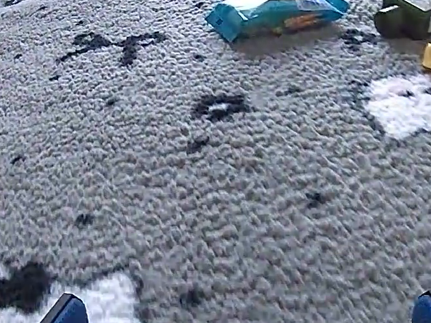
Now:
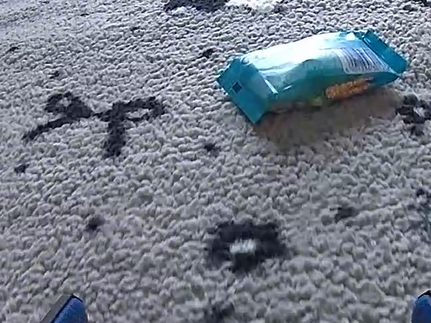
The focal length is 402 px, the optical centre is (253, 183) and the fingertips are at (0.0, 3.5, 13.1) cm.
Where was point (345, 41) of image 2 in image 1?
out of view
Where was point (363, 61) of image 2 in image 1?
[313, 2]
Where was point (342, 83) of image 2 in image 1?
[297, 17]
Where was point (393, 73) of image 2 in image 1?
[338, 12]
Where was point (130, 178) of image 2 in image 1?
[139, 75]
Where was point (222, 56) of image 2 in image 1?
[210, 6]
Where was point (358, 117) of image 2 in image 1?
[309, 40]
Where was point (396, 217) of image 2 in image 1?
[331, 93]
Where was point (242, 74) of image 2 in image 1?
[223, 12]
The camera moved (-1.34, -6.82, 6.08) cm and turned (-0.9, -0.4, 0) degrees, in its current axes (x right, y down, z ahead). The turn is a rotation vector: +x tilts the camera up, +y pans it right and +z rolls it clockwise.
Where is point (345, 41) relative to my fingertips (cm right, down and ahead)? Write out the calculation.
Match in image 1: out of view, so can't triangulate
Depth ≈ 20.7 cm
Right of the camera ≈ 5.1 cm
Down from the camera ≈ -7.8 cm
From the fingertips = (right, down, depth) - fingertips = (5.1, -7.8, 20.7) - (0.0, 3.5, 13.1) = (5.1, -11.3, 7.6) cm
Is that point where the fingertips would close? no
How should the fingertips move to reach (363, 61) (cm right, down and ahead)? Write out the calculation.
Match in image 1: (313, 2)
Lens distortion: too large to triangulate
Depth ≈ 19.9 cm
Right of the camera ≈ 5.8 cm
Down from the camera ≈ -6.4 cm
From the fingertips = (right, down, depth) - fingertips = (5.8, -6.4, 19.9) - (0.0, 3.5, 13.1) = (5.8, -9.9, 6.8) cm
Is that point where the fingertips would close? no
